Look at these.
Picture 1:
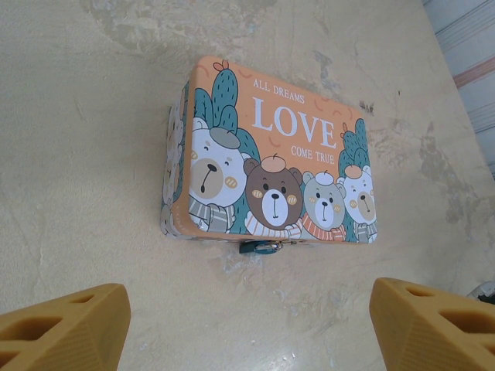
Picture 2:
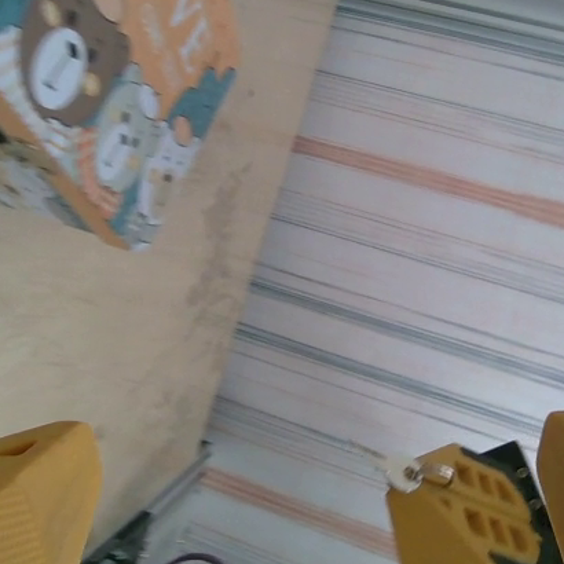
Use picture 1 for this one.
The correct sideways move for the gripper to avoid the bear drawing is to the left.
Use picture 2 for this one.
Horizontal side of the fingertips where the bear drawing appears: left
